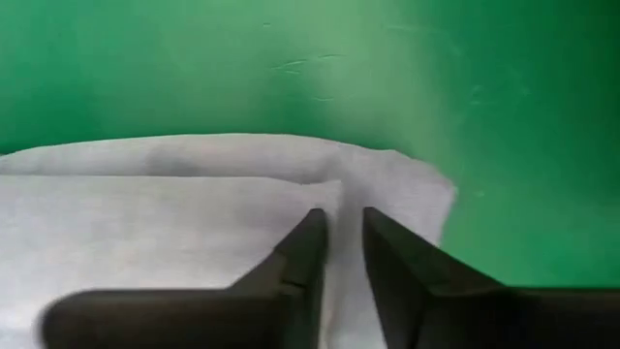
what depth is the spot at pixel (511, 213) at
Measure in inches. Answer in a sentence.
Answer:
The spot at pixel (511, 213) lies at roughly 7.7 in from the camera.
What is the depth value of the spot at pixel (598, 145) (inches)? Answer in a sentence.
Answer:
The camera is separated from the spot at pixel (598, 145) by 7.4 in.
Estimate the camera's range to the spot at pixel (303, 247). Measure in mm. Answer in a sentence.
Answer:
The spot at pixel (303, 247) has a depth from the camera of 75 mm.
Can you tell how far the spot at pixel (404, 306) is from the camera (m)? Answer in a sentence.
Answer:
The spot at pixel (404, 306) lies at roughly 0.072 m from the camera.
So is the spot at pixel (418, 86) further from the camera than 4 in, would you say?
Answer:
Yep
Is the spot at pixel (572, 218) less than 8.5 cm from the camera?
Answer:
Nope
